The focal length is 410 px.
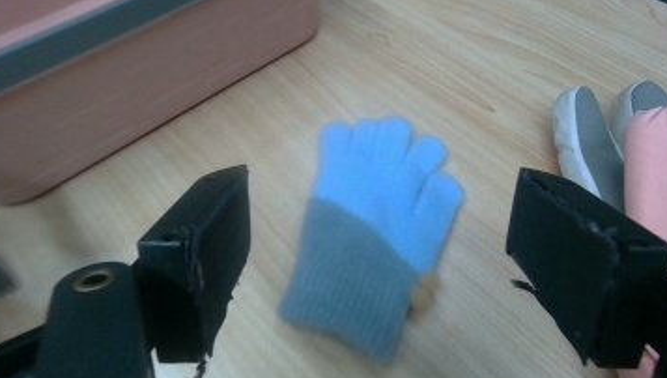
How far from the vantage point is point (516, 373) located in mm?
178

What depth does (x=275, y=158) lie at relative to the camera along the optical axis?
0.25m

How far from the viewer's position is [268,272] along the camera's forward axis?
0.683 ft

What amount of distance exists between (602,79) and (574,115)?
8.4 cm

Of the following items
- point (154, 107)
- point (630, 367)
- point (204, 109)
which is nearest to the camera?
point (630, 367)

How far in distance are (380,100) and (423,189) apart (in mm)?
79

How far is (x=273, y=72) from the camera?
0.29 metres

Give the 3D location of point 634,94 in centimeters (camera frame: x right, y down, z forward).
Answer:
(16.7, -5.2, 21.9)

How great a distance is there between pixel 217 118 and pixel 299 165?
0.07 metres

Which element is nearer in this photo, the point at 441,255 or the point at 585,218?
the point at 585,218

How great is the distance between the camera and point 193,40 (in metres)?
0.23

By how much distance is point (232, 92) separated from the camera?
278mm

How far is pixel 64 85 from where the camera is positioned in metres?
0.20

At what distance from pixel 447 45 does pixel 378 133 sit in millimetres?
105

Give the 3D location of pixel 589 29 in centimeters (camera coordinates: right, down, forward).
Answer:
(19.3, -12.1, 29.7)

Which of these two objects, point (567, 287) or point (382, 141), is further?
point (382, 141)

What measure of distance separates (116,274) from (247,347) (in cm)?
13.5

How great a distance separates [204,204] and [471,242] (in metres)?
0.17

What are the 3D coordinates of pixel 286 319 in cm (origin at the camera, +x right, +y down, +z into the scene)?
(-2.2, 6.2, 19.5)

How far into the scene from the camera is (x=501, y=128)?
0.25 metres

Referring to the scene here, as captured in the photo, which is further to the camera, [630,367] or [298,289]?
[298,289]

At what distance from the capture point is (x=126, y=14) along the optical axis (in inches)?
7.61

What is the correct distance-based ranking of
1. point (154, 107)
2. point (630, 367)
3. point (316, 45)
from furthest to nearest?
point (316, 45) > point (154, 107) > point (630, 367)
